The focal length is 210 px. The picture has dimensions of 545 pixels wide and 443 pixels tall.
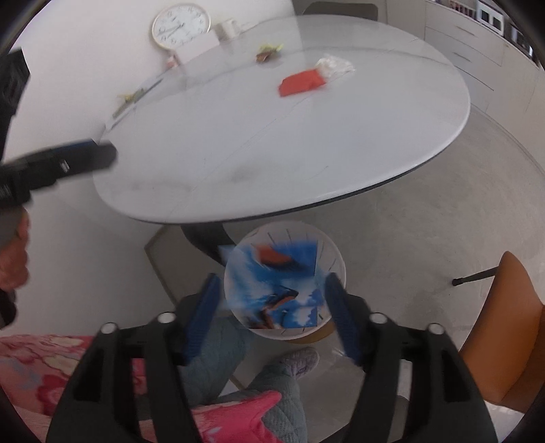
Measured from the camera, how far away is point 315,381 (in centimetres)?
70.3

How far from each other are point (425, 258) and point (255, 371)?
0.938 meters

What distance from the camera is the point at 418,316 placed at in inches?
27.53

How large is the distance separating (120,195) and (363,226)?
946 millimetres

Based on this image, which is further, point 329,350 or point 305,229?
point 329,350

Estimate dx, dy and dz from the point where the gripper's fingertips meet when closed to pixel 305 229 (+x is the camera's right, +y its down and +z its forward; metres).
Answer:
(0.072, -0.025, 0.329)

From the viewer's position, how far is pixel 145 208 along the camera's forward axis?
11.11 inches

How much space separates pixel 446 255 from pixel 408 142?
89.7 cm

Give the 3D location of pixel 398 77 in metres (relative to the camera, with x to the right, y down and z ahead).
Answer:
(0.252, -0.296, 0.287)

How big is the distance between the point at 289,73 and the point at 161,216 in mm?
367

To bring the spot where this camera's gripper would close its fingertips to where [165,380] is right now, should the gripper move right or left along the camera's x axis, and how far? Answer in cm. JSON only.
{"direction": "left", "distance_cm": 3.3}

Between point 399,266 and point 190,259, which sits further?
point 190,259

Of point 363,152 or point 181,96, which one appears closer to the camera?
point 363,152

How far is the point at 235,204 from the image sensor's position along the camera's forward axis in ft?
0.793

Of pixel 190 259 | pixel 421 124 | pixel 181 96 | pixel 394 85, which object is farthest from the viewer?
pixel 190 259

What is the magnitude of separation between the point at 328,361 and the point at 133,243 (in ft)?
3.951

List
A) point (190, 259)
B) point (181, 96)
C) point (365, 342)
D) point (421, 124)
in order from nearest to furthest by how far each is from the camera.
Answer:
1. point (365, 342)
2. point (421, 124)
3. point (181, 96)
4. point (190, 259)

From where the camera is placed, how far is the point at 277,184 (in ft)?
0.784

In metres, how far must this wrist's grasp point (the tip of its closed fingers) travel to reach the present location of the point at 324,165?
0.162

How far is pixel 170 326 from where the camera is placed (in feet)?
0.223

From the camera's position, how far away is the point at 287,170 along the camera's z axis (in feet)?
0.802

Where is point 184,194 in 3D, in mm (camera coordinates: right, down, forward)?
(-121, -41, 270)

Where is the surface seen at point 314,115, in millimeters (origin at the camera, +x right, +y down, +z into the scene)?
(62, -161, 276)

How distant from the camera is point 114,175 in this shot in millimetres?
357

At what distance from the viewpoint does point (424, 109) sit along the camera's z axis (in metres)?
0.239

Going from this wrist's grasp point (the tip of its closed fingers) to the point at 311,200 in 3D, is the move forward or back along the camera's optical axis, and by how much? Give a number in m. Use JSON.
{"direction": "forward", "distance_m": 0.092}

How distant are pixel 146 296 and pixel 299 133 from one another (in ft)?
3.355
